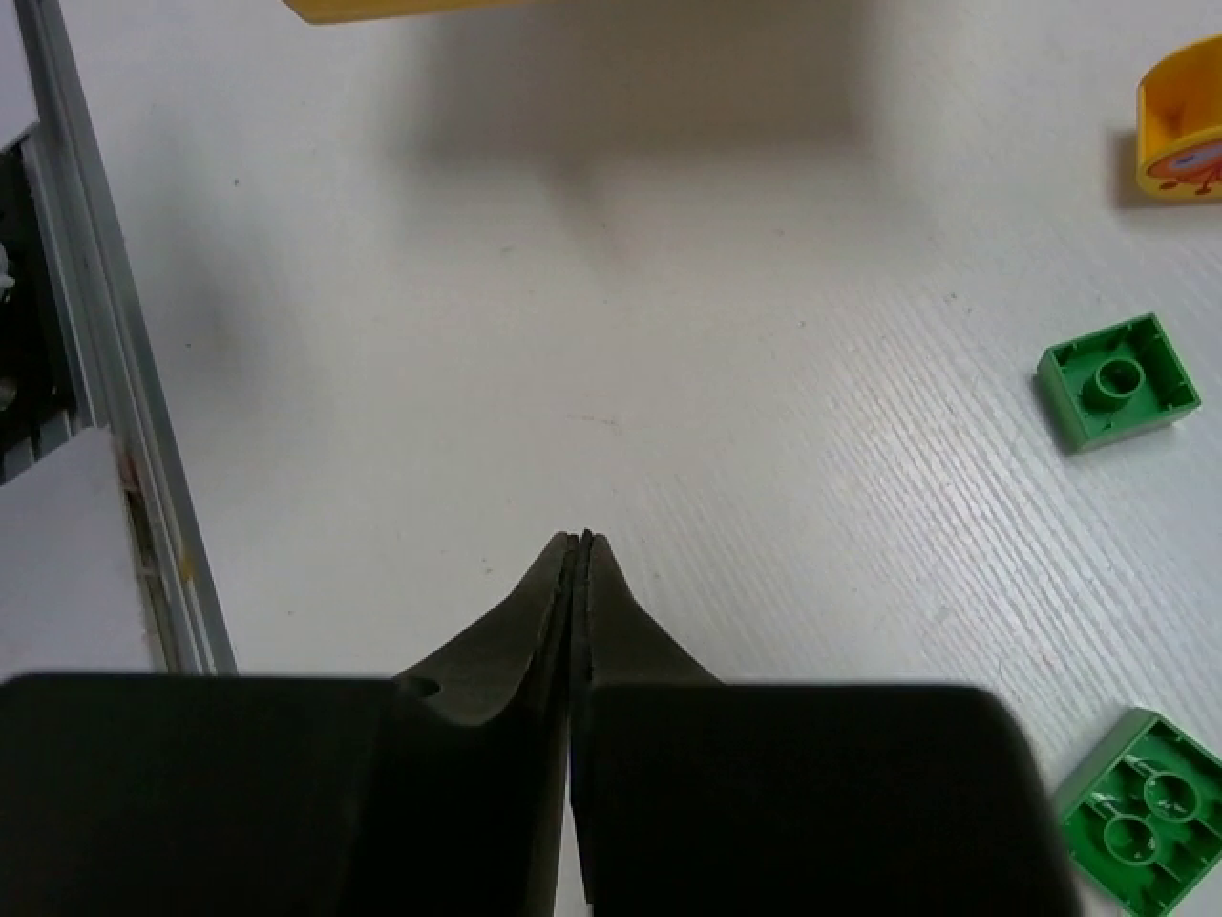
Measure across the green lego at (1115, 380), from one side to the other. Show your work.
Real size ~ 3.4 cm
Edges: (1099, 331), (1133, 434)
Size in pixels = sqrt((1133 - 1099)**2 + (434 - 331)**2) = 108 px
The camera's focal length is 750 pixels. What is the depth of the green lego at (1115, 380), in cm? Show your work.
Depth = focal length * real size / size in pixels = 750 * 3.4 / 108 = 23.6 cm
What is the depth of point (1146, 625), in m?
0.229
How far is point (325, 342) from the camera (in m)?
0.366
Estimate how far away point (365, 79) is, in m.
0.396
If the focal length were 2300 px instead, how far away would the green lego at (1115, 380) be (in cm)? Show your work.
Depth = focal length * real size / size in pixels = 2300 * 3.4 / 108 = 72.4 cm
